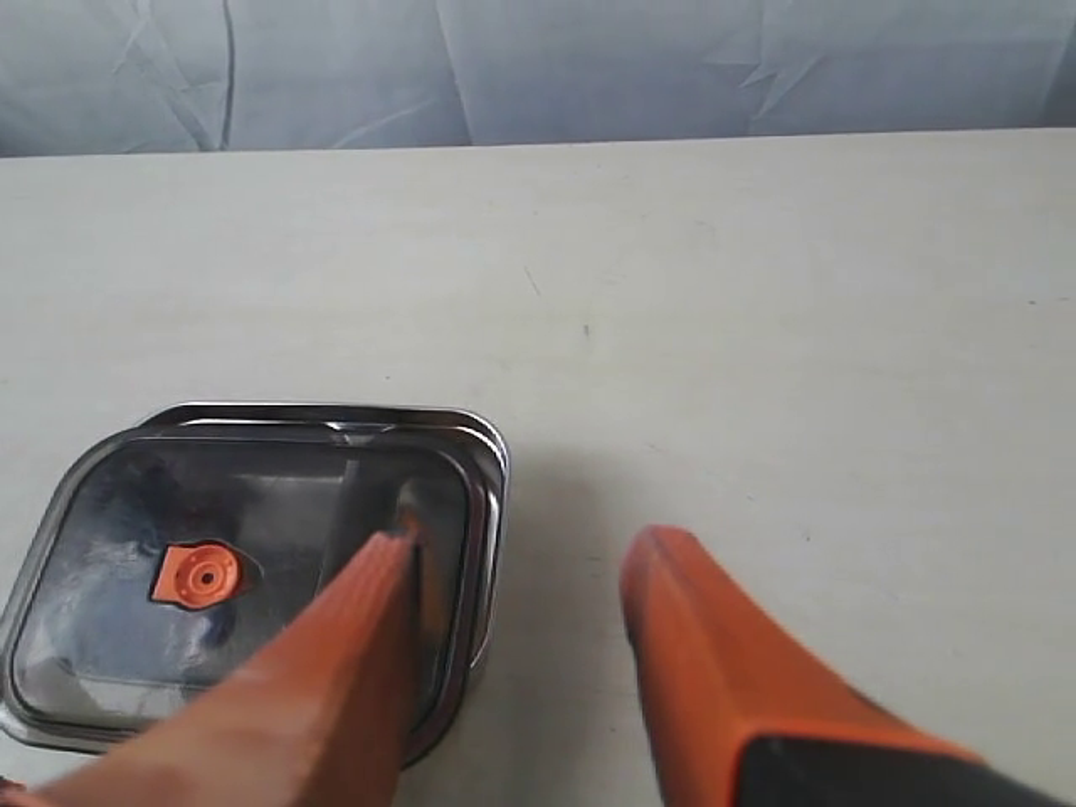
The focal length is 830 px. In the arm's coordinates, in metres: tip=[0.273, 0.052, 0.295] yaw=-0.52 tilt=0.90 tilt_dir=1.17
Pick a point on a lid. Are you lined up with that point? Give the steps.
Lid: pixel (195, 528)
Where the gripper would land if it went straight down: (614, 783)
Gap right in the picture: about -0.199 m
Gap up in the picture: about 0.108 m
Picture right, in the arm's axes = (cos(yaw), sin(yaw)) = (cos(-0.52), sin(-0.52)) = (0.868, -0.497)
Picture up, in the arm's axes = (-sin(yaw), cos(yaw)) = (0.497, 0.868)
Move = gap right * picture right + gap up * picture up = -0.199 * (0.868, -0.497) + 0.108 * (0.497, 0.868) = (-0.119, 0.193) m
Goal = tip + move = (0.273, 0.052) + (-0.119, 0.193) = (0.154, 0.245) m
Length of the move = sqrt((-0.119)^2 + 0.193^2) = 0.227 m
Lined up (within 0.02 m)? 0.227 >= 0.02, so no
